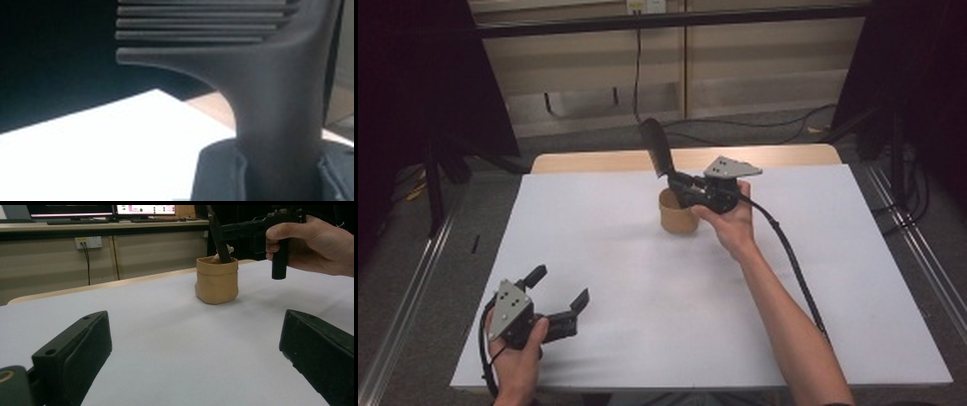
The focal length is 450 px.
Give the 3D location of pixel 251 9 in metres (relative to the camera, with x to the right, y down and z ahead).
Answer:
(0.014, -0.017, 0.086)

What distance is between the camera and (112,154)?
39.2cm

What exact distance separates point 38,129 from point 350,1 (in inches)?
53.55

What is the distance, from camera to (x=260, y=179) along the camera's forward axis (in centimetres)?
8.7

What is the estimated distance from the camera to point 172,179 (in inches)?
13.50

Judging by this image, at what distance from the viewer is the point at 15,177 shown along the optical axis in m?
0.372

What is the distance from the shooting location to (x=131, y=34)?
93 millimetres

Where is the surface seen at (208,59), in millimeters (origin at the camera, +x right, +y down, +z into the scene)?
(6, -8, 88)

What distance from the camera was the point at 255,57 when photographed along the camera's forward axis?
8.4cm

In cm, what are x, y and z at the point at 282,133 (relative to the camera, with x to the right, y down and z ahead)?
(2.0, 0.6, 8.4)

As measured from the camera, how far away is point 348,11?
61.36 inches

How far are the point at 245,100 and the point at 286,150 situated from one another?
0.041ft

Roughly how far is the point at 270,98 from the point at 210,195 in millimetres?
22

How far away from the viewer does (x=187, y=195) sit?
32.0 centimetres

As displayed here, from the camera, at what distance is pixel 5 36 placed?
0.539m

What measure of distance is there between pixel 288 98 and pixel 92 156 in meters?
0.327
